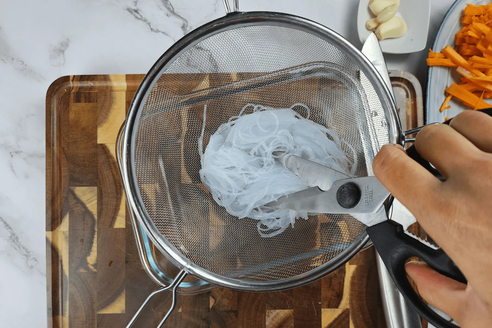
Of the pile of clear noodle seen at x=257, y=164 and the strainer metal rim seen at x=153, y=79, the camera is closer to the strainer metal rim.
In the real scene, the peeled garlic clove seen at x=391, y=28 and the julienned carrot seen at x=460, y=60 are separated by 65 millimetres, point to point.
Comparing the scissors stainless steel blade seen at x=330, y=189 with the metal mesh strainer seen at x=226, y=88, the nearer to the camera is the scissors stainless steel blade.
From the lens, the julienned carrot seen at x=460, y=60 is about 335 millimetres away.
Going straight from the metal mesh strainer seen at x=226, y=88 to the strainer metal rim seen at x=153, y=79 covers 75 millimetres.
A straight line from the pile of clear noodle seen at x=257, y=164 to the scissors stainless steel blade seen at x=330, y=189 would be 98 millimetres long.
